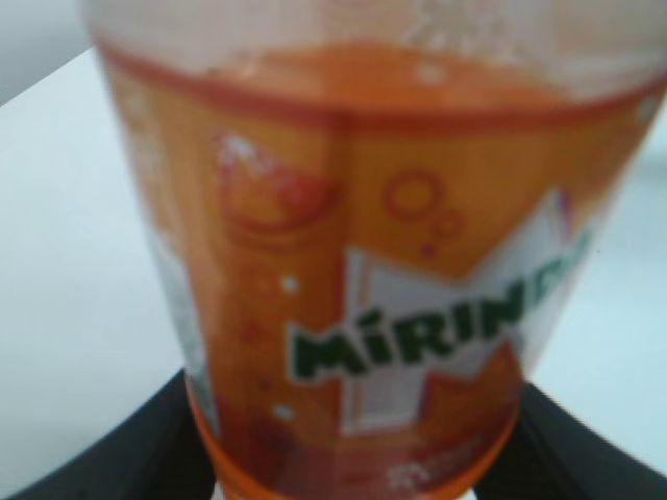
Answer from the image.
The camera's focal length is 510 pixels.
Operator: Which of the two, the surface at x=13, y=205 or the surface at x=510, y=464, is further from the camera?
Robot: The surface at x=13, y=205
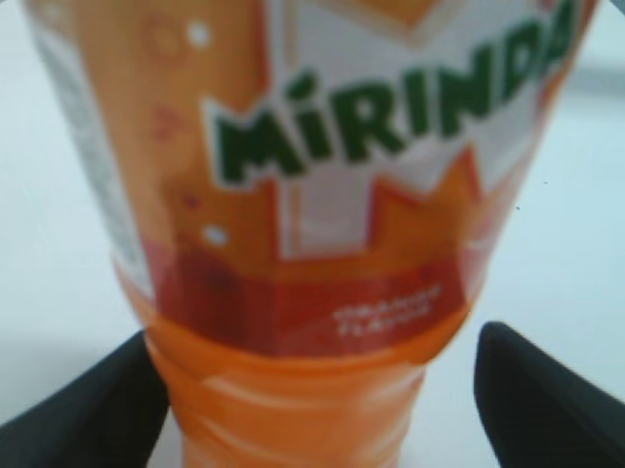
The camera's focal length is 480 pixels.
Operator: Which of the two, the surface at x=614, y=257 or the surface at x=552, y=431, is further from the camera?
Robot: The surface at x=614, y=257
